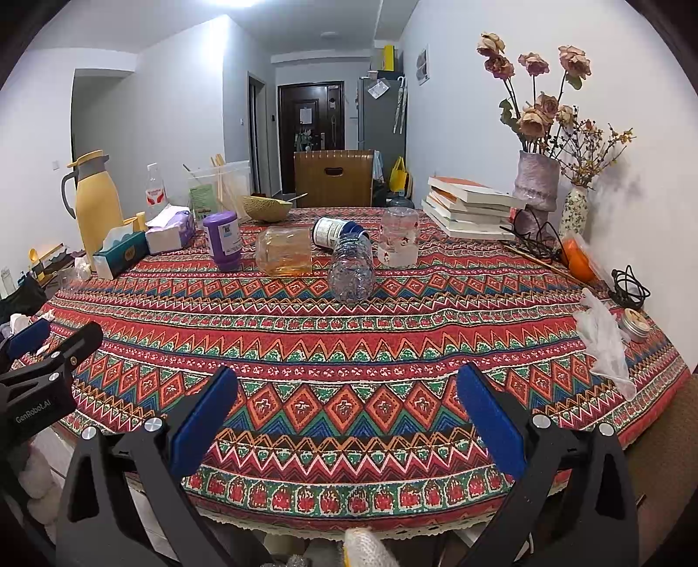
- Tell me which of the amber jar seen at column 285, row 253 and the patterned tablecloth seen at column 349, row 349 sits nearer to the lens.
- Going with the patterned tablecloth.
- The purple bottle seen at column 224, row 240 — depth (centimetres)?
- Looks like 40.6 centimetres.
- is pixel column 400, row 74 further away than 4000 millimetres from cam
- no
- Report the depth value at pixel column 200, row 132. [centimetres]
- Approximately 220.8 centimetres.
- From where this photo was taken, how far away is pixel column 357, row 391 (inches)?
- It's roughly 9.2 inches from the lens.
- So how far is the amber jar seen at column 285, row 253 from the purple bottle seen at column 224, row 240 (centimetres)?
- They're about 11.6 centimetres apart.
